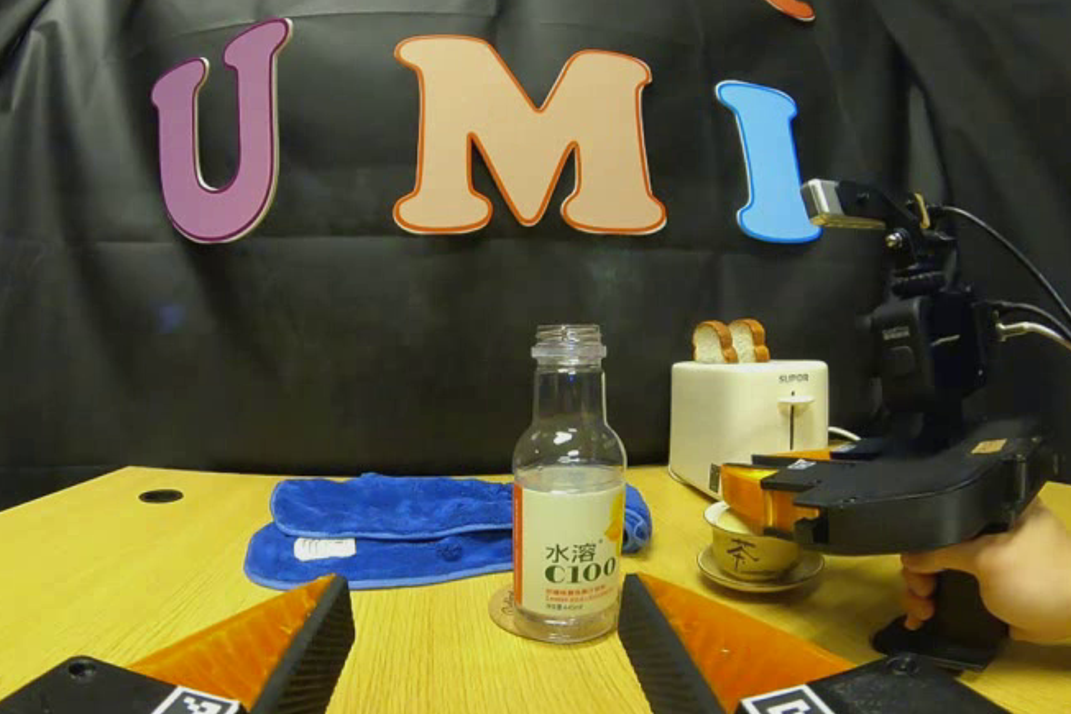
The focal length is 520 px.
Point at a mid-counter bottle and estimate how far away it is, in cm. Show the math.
Position in the image: (569, 489)
Edge pixels: (514, 477), (628, 491)
Size in the image = sqrt((628 - 514)^2 + (491 - 477)^2) = 115 px
Physical size ≈ 6.5 cm
Depth = focal length * physical size / size in the image = 520 * 6.5 / 115 = 29.4 cm
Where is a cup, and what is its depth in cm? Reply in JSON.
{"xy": [751, 552], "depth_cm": 28.8}
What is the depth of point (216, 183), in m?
0.624
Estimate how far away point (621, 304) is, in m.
0.677
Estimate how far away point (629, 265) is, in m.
0.676
